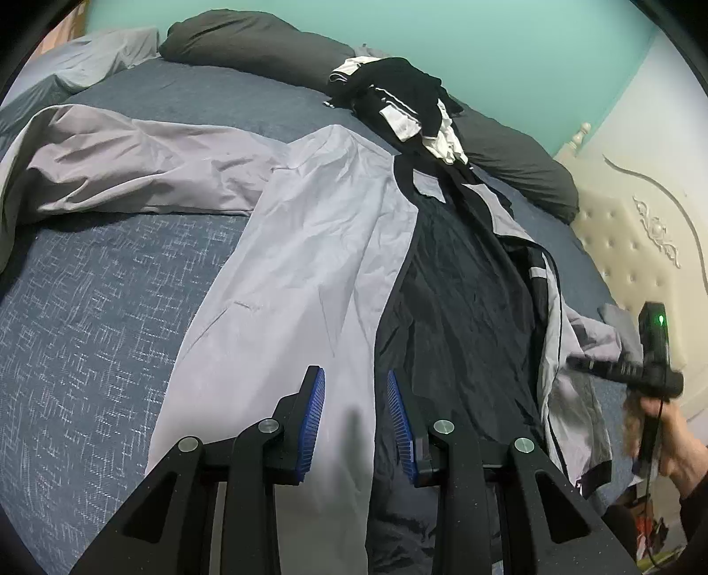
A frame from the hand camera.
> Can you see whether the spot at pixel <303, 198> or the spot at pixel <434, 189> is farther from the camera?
the spot at pixel <434, 189>
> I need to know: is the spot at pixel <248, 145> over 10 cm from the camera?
yes
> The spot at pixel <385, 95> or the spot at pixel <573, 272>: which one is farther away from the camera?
the spot at pixel <573, 272>
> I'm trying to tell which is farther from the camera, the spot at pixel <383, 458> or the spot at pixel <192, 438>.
the spot at pixel <383, 458>
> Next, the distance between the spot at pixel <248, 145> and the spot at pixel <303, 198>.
around 11.6 cm
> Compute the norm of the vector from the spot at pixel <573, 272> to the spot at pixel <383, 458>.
around 93.4 cm
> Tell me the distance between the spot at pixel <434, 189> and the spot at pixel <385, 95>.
around 31.5 cm
